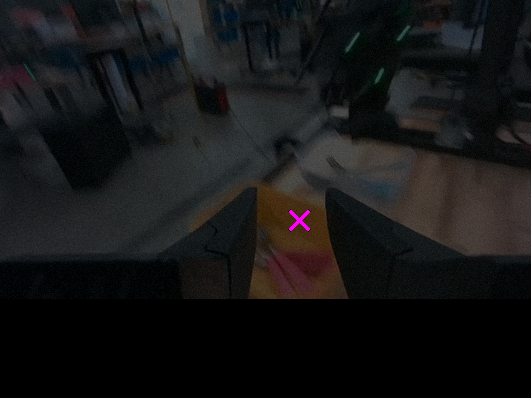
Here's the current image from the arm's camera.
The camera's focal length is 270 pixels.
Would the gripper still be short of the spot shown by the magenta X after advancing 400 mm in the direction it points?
no

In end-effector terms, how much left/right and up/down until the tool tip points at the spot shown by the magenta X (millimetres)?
right by 39 mm, then down by 189 mm

